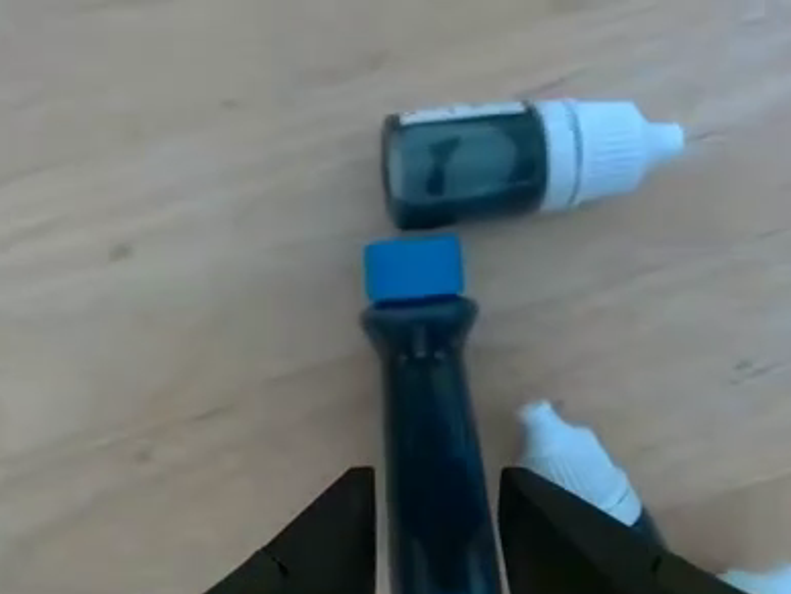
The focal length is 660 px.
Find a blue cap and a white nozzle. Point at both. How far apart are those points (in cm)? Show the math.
Blue cap: pixel (416, 264), depth: about 10.4 cm
White nozzle: pixel (565, 456), depth: about 11.8 cm
Gap across the image: about 4.2 cm
Depth gap = 11.8 - 10.4 = 1.4 cm
Straight-line distance = sqrt(gap across the image^2 + depth gap^2) = sqrt(4.2^2 + 1.4^2) = 4.4 cm
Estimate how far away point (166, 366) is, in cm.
12.5
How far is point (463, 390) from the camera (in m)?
0.11
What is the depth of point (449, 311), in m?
0.10
